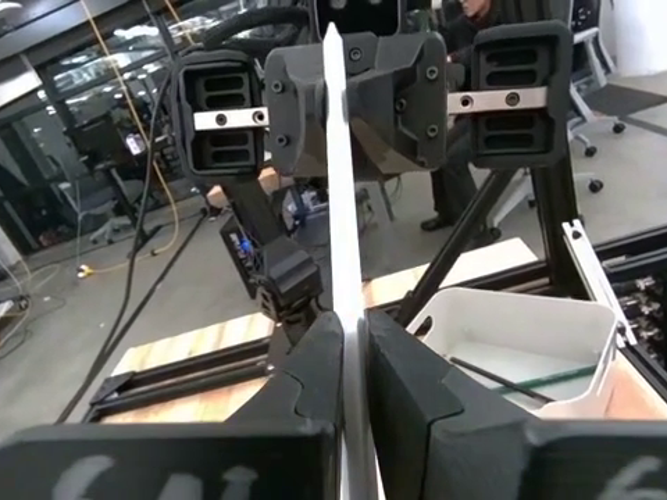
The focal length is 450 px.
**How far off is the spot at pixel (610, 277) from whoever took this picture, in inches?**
24 inches.

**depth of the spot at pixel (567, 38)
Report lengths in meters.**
0.21 meters.

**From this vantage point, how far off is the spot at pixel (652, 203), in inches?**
95 inches.

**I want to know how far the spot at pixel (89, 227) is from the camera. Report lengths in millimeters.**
5015 millimeters.

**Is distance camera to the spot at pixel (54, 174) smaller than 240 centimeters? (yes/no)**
No.

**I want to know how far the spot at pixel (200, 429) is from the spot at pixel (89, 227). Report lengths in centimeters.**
572 centimeters.

